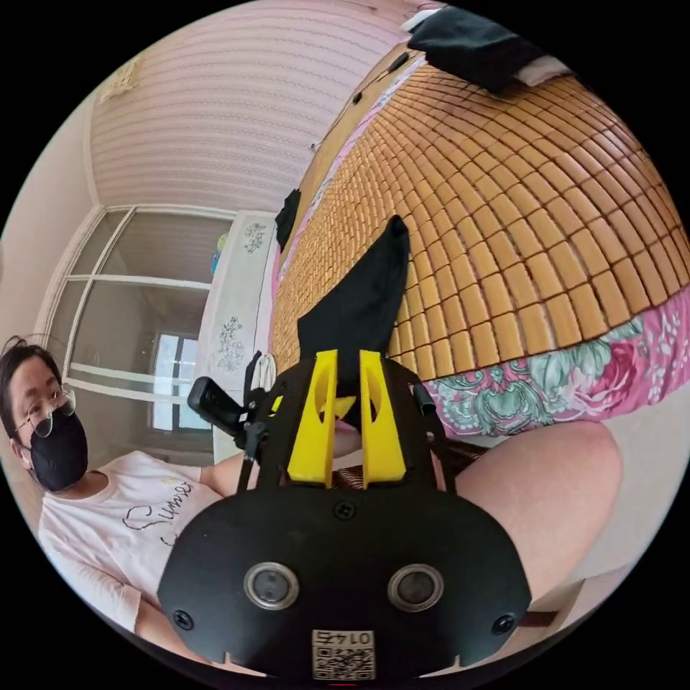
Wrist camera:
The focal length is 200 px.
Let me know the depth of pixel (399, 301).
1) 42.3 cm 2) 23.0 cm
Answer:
2) 23.0 cm
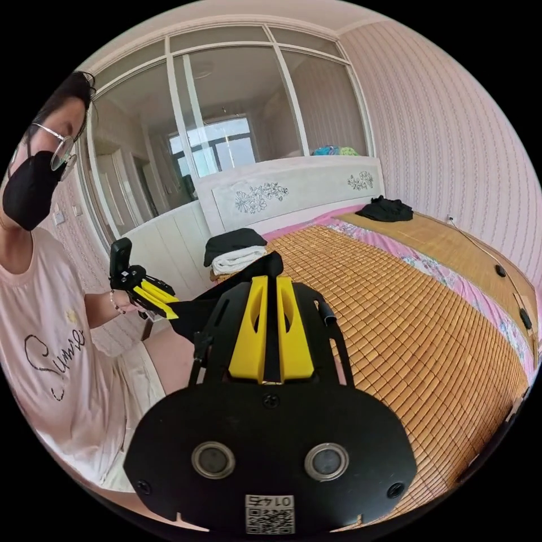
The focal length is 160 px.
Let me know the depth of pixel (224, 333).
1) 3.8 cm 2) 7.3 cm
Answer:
2) 7.3 cm
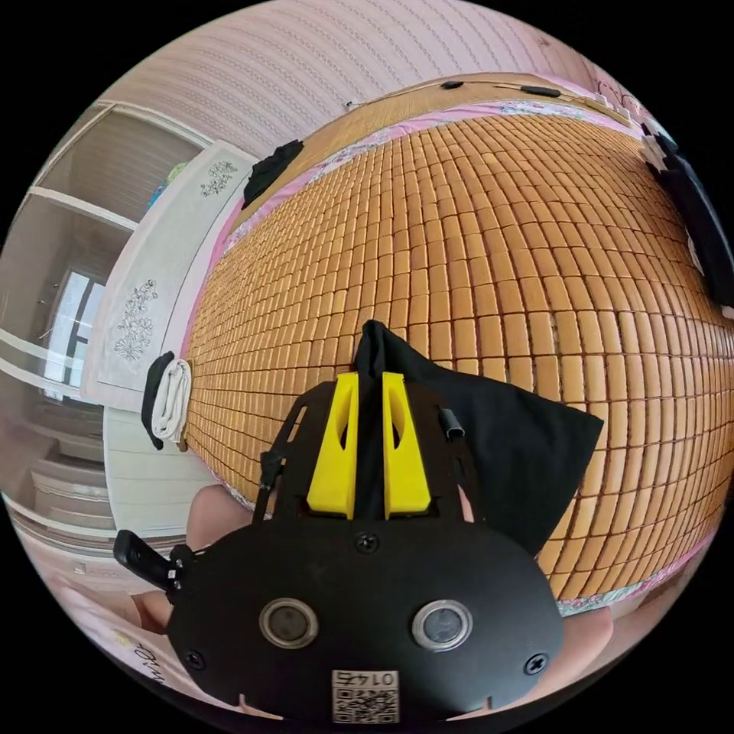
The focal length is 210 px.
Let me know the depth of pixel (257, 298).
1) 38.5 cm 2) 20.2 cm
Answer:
1) 38.5 cm
